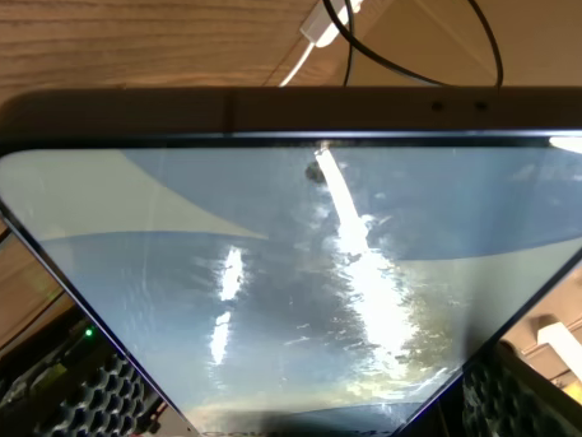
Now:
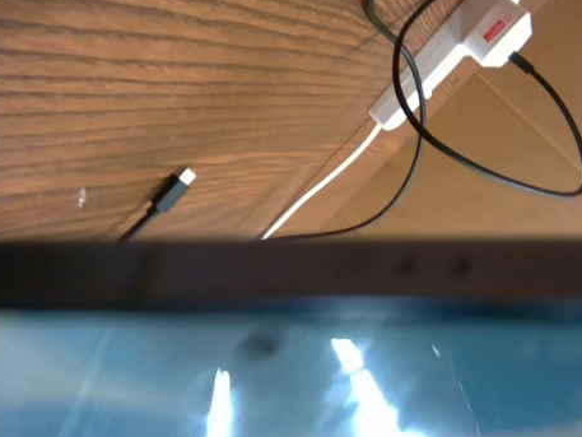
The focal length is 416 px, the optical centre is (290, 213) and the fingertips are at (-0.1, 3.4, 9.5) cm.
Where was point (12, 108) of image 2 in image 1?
out of view
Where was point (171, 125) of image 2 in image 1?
[102, 39]
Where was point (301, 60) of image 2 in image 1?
out of view
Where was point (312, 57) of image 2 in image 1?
out of view
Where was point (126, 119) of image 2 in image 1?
[54, 30]
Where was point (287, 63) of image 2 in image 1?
out of view
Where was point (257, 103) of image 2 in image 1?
[188, 17]
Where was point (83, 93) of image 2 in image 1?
out of view
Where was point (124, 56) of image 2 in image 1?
out of view
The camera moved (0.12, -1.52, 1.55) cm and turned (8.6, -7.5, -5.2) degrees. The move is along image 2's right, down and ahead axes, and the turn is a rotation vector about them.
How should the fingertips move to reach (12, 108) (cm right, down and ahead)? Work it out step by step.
In image 1: out of view, so can't triangulate
Depth by eye ≈ 12.1 cm
Right of the camera = (x - centre x) * depth / focal length = (12 - 290) * 12.1 / 416 = -8.1 cm
Down from the camera = (y - centre y) * depth / focal length = (108 - 213) * 12.1 / 416 = -3.1 cm
Offset = (right, down, depth) - fingertips = (-8.1, -3.1, 12.1) - (-0.1, 3.4, 9.5) = (-8.0, -6.5, 2.6) cm
Is that point where the fingertips would close? no
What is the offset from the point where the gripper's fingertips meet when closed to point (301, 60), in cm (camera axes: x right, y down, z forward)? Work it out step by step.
In image 1: out of view, so can't triangulate
Depth by eye ≈ 22.8 cm
Right of the camera = (x - centre x) * depth / focal length = (301 - 290) * 22.8 / 416 = 0.6 cm
Down from the camera = (y - centre y) * depth / focal length = (60 - 213) * 22.8 / 416 = -8.4 cm
Offset = (right, down, depth) - fingertips = (0.6, -8.4, 22.8) - (-0.1, 3.4, 9.5) = (0.7, -11.8, 13.3) cm
Is that point where the fingertips would close? no
